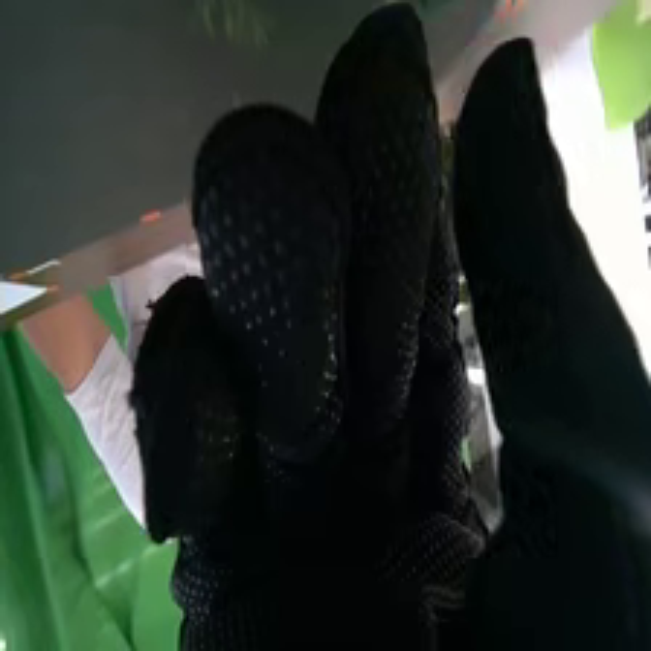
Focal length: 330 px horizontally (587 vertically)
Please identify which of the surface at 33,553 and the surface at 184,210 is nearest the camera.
That's the surface at 184,210.
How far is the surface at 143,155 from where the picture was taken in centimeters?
Close to 21.4 centimetres.
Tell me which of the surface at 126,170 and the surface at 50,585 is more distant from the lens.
The surface at 50,585 is more distant.
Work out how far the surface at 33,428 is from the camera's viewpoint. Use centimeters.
I'd estimate 111.6 centimetres.
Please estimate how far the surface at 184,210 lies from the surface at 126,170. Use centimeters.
Straight line: 11.0 centimetres.
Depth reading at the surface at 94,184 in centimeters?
I'd say 22.1 centimetres.
